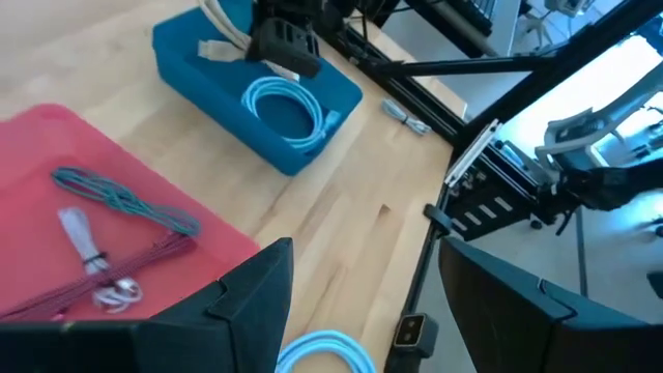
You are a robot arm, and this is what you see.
Along where the gripper points, the separation between its tips and the blue tray at (210, 82) is 33 cm.
Centering the tool tip on the blue tray at (210, 82) calls for a sideways translation of 16 cm to the left.
From the look of it, the red tray at (49, 140) is 33 cm from the camera.
